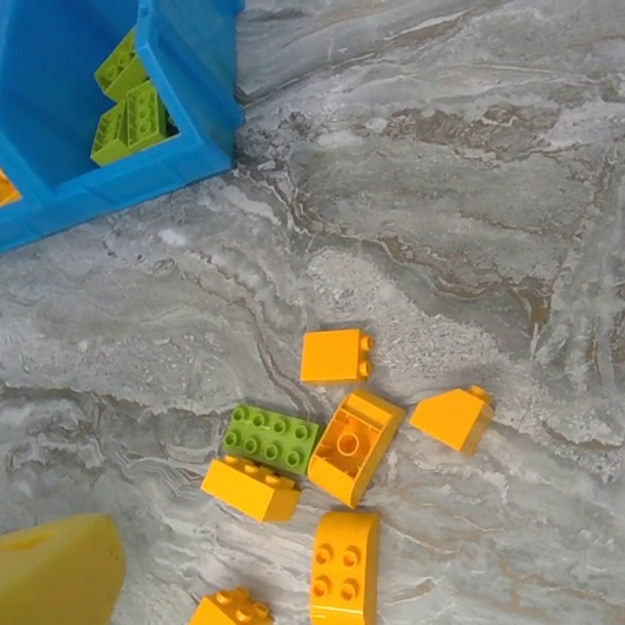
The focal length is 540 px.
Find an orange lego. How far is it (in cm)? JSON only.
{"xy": [347, 537], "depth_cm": 29.0}
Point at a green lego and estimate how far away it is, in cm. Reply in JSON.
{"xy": [265, 437], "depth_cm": 33.7}
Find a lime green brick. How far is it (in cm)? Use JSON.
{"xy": [146, 110], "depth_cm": 45.0}
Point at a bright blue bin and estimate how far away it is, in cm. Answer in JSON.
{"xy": [33, 103], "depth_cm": 42.3}
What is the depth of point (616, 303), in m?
0.296
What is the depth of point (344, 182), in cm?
39.0
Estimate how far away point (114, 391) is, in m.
0.407
